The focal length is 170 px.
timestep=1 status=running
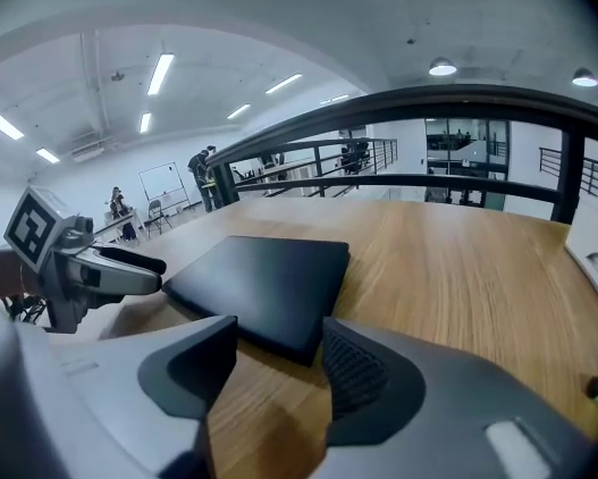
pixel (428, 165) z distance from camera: 5.7 metres
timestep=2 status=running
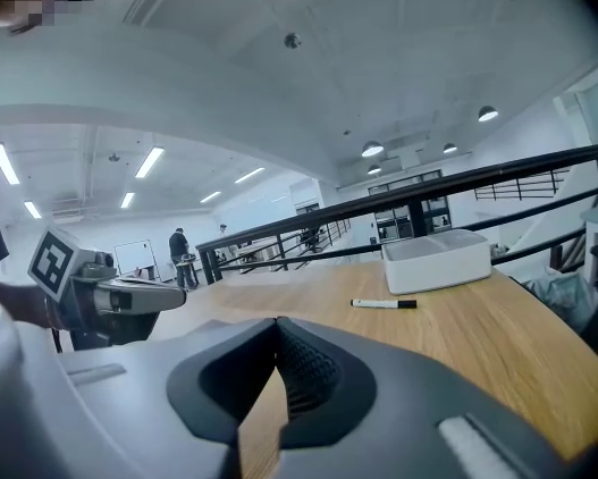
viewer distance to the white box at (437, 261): 0.3 metres
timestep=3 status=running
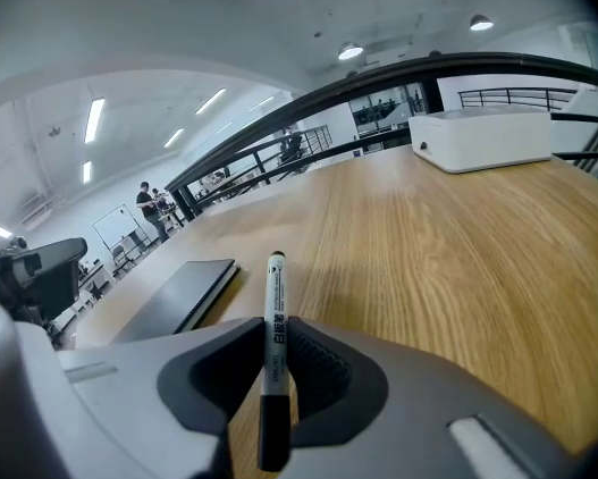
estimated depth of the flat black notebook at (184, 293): 0.2 metres
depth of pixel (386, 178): 0.3 metres
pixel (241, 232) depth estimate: 0.3 metres
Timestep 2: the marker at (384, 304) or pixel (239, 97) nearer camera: the marker at (384, 304)
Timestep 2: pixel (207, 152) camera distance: 3.9 metres
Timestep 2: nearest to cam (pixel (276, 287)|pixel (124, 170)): pixel (276, 287)
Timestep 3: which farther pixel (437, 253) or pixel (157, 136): pixel (157, 136)
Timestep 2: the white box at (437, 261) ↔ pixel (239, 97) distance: 2.8 metres
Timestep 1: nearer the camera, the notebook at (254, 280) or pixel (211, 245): the notebook at (254, 280)
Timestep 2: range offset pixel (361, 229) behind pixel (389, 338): 7.5 metres
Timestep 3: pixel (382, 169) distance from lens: 0.3 metres
